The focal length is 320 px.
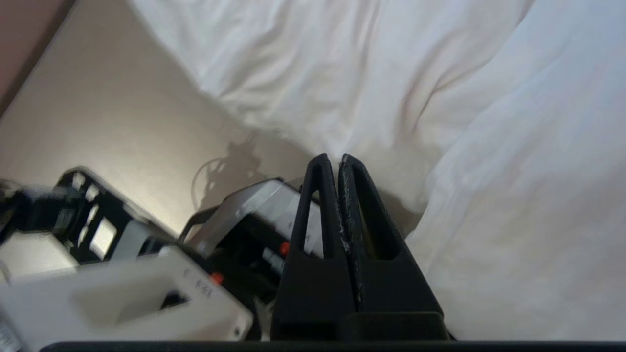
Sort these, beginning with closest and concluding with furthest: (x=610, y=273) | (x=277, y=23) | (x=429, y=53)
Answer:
(x=610, y=273)
(x=429, y=53)
(x=277, y=23)

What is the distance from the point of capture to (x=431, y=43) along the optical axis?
31.6cm

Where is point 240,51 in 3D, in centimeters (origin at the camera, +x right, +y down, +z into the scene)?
(-10.7, -18.4, 45.9)

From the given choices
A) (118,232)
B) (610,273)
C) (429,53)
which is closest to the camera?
(610,273)

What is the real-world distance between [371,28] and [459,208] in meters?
0.217

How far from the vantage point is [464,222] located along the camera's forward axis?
11.10 inches

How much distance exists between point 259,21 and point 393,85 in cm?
22.0

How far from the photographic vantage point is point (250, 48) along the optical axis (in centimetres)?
45.2

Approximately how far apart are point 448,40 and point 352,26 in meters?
0.110

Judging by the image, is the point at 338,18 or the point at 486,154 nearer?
the point at 486,154

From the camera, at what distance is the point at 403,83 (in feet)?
1.094

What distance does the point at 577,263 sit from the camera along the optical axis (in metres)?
0.243

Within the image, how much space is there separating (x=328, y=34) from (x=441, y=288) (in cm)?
31.4

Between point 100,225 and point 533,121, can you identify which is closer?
point 533,121

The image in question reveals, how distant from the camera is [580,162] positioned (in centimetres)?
22.5

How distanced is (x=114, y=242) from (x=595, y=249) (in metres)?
0.666

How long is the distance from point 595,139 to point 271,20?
1.241 ft

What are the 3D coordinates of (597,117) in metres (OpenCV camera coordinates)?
(0.196, -0.042, 0.216)

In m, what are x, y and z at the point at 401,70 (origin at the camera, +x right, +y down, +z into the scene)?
(0.093, -0.114, 0.334)

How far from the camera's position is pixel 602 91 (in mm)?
212

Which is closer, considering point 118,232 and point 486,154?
point 486,154

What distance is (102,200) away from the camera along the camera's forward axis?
1.963 ft

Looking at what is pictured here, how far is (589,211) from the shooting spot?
228 mm
